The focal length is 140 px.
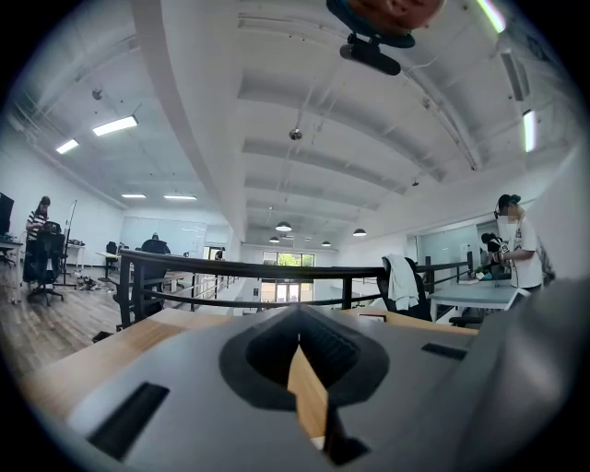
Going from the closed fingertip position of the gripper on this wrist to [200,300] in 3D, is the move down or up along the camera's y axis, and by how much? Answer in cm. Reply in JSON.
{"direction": "down", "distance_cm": 35.0}

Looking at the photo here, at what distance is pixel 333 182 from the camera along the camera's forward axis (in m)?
4.33

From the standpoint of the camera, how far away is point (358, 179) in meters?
4.06

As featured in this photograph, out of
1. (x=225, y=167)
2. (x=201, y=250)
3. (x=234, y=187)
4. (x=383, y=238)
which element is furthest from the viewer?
(x=383, y=238)

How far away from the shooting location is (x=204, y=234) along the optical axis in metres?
4.64

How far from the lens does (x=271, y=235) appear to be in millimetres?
6550

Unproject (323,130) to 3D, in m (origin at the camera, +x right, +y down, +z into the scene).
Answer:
(0.589, -2.259, 2.531)

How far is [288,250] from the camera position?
645.4 cm

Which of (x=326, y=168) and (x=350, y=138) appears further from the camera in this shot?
(x=326, y=168)

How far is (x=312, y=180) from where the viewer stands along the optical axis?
14.228ft

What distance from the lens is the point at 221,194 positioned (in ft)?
8.10

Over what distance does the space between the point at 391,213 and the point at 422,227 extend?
1.34 m

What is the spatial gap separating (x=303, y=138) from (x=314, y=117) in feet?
2.38

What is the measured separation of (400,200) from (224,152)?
19.649 ft

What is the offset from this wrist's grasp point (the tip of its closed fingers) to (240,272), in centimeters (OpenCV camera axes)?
(-33.3, 16.3, 66.0)

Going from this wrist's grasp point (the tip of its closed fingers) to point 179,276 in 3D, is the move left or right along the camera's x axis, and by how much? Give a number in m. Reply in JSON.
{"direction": "left", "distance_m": 1.673}

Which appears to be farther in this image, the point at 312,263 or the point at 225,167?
the point at 312,263

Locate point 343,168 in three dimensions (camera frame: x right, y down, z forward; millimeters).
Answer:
(1372, -1942, 3647)

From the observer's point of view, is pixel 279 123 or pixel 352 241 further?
pixel 352 241

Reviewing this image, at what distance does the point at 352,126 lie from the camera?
214.2 cm

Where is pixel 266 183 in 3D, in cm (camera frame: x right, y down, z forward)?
(-99.1, -179.2, 457.8)

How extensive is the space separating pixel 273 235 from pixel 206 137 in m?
5.40

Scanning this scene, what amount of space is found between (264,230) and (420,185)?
6.58 meters

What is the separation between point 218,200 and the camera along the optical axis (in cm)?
254.1

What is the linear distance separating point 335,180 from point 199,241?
521.2 centimetres

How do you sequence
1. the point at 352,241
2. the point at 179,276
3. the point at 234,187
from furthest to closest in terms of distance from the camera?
the point at 352,241, the point at 234,187, the point at 179,276

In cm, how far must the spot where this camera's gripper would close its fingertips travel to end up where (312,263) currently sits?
663.4
